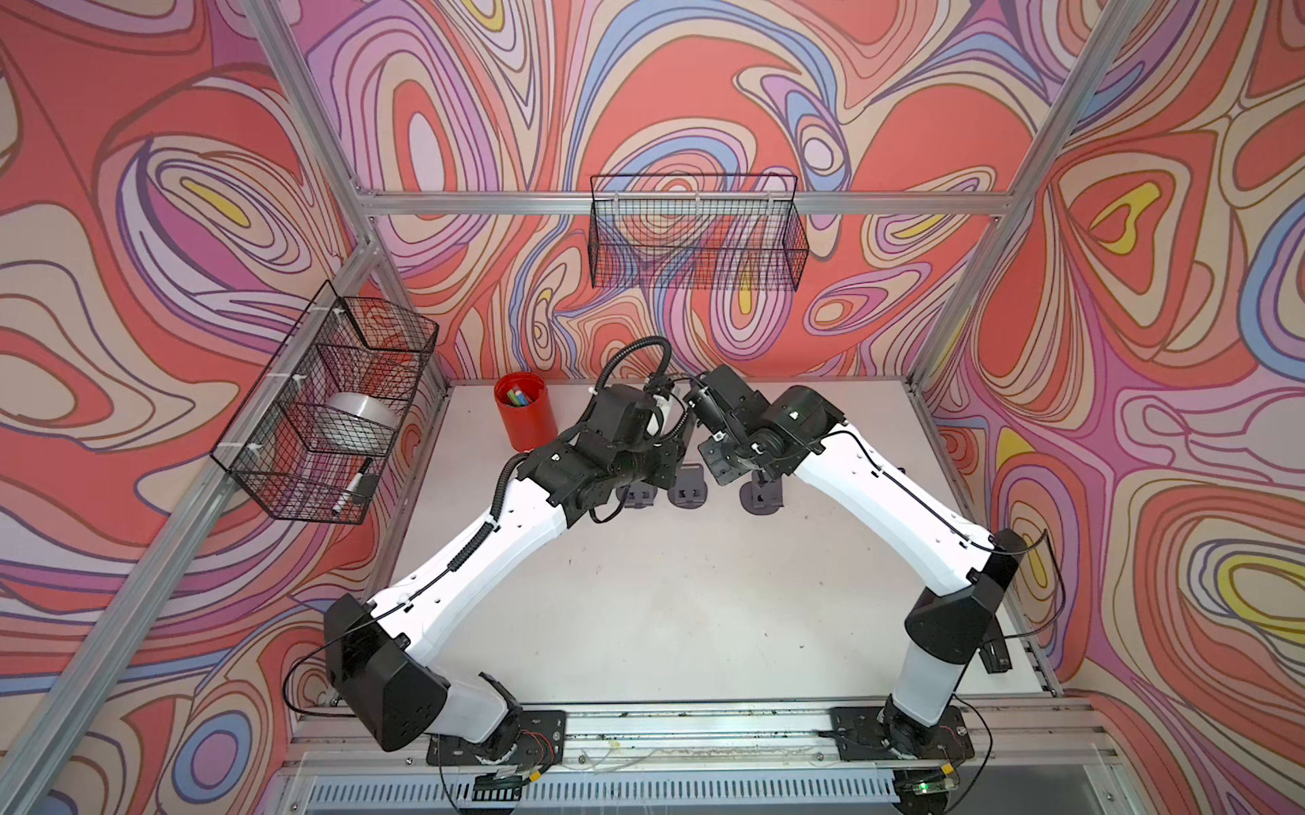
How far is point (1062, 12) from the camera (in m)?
0.723
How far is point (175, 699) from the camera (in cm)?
57.4
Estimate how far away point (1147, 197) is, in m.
0.676
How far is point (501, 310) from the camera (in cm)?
111.3
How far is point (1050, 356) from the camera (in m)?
0.840
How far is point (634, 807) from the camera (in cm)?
69.6
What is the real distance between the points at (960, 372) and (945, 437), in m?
0.159
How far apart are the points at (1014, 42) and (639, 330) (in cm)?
79.3
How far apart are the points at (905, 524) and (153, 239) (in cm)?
84.7
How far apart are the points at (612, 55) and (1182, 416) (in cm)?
93.3
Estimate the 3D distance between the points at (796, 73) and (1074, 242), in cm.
51.5
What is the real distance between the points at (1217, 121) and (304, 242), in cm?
124.5
